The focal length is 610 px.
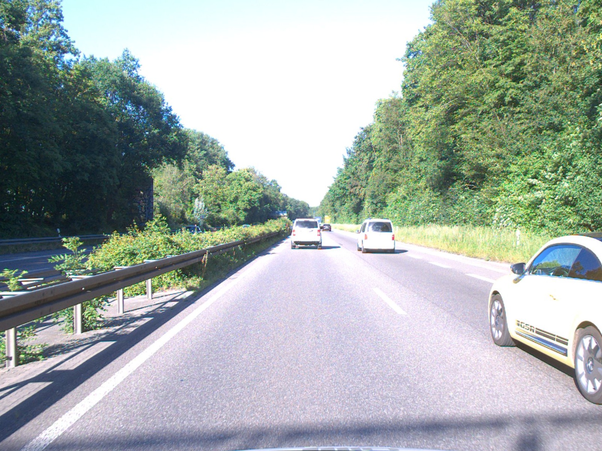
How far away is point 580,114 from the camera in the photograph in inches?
1143

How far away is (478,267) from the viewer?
22673mm

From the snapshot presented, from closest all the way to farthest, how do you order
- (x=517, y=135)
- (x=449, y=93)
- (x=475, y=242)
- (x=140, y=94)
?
(x=475, y=242), (x=517, y=135), (x=449, y=93), (x=140, y=94)

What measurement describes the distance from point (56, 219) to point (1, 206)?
382 inches

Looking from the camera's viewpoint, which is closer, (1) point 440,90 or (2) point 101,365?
(2) point 101,365

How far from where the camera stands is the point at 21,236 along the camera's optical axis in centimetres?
4348

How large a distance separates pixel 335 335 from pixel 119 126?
53536mm

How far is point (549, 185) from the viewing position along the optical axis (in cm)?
2818

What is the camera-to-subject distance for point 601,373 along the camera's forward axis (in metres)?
5.30

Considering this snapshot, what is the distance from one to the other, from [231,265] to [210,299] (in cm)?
858

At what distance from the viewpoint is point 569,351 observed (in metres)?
5.99

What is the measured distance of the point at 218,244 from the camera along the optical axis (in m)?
22.4

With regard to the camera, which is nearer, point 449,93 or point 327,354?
point 327,354

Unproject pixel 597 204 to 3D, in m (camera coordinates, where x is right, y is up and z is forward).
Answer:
(11.34, 0.76, 22.91)

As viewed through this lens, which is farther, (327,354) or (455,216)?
(455,216)

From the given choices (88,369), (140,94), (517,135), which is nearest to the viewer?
(88,369)

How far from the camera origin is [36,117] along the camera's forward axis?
39.5m

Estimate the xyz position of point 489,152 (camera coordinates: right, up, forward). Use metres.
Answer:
(11.02, 4.11, 35.21)

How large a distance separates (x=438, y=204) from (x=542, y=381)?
45259mm

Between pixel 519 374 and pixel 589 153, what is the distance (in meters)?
21.7

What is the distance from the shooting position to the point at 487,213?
37193mm

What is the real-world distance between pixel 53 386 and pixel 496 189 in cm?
3342

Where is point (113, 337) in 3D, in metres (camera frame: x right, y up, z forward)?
(-2.50, -1.43, 8.22)
